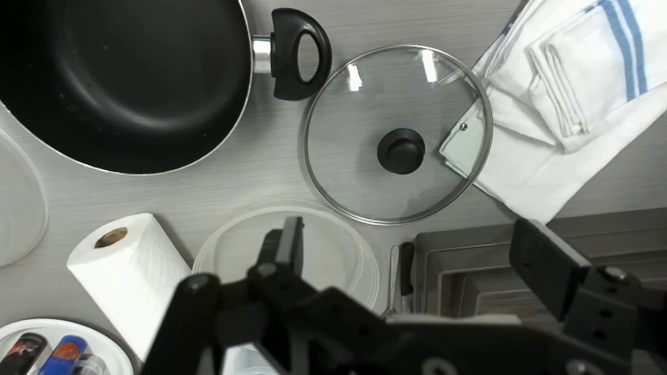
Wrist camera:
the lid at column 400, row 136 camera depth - 18.1 in
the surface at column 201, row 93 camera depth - 18.2 in
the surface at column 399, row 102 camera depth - 19.2 in
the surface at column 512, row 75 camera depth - 18.0 in
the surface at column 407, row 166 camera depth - 18.5 in
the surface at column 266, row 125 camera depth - 19.2 in
